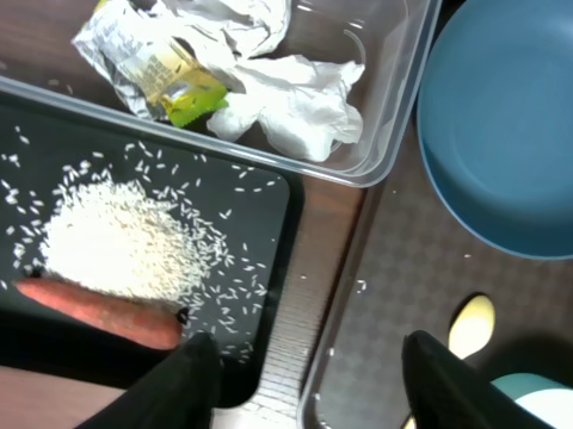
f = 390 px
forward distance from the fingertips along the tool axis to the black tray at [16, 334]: 0.161 metres.
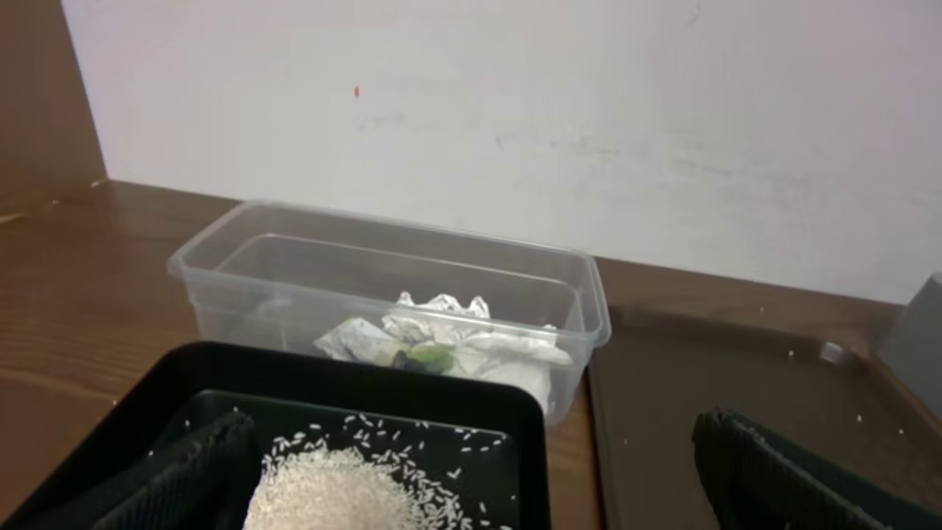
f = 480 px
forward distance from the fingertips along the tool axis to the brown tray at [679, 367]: 0.301 metres.
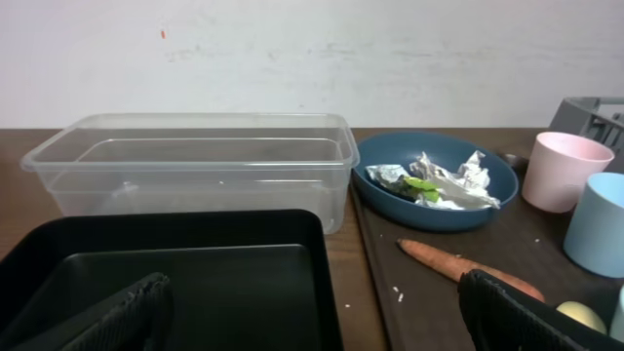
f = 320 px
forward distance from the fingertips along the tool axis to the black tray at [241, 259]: 0.179 metres.
